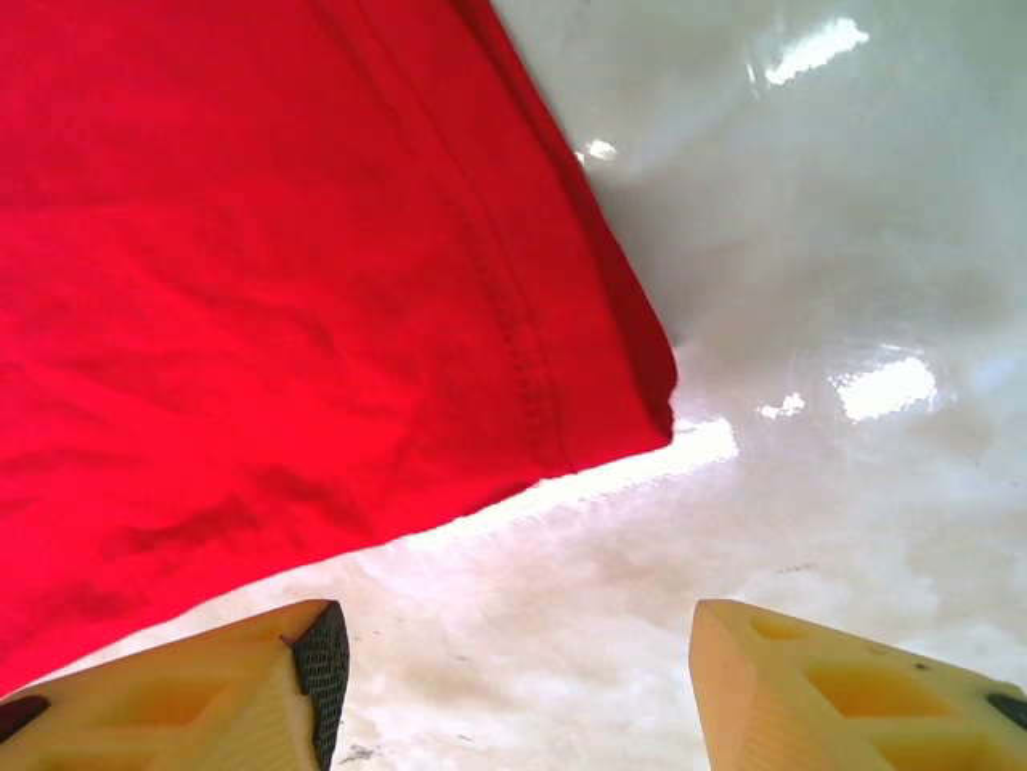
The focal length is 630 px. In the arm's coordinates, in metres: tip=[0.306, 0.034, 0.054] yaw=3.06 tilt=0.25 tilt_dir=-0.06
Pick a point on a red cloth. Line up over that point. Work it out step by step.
Red cloth: pixel (323, 304)
Where the gripper would land: (566, 474)
Gap right in the image ≈ -0.048 m
Gap up in the image ≈ 0.034 m
Image right, in the arm's axes = (cos(yaw), sin(yaw)) = (cos(3.06), sin(3.06)) = (-0.997, 0.082)
Image up, in the arm's axes = (-sin(yaw), cos(yaw)) = (-0.082, -0.997)
Move = gap right × image right + gap up × image up = -0.048 × (-0.997, 0.082) + 0.034 × (-0.082, -0.997) = (0.045, -0.038) m
Target = tip + move = (0.306, 0.034) + (0.045, -0.038) = (0.351, -0.004) m
Distance to move = √(0.045² + (-0.038)²) = 0.059 m
Already lined up (within 0.02 m)? 0.059 ≥ 0.02, so no
